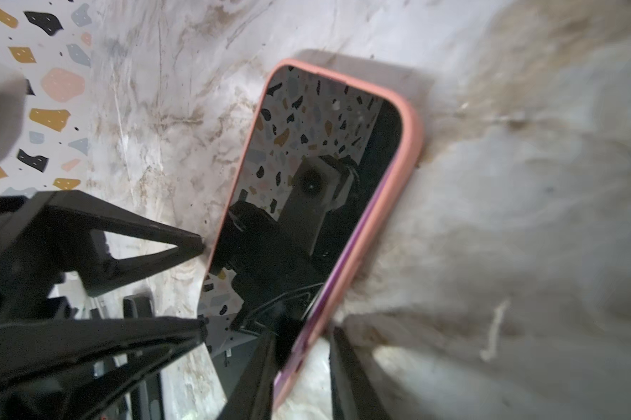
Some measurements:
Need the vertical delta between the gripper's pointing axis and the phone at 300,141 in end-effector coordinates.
6.6 cm up
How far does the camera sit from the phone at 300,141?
9.5 cm
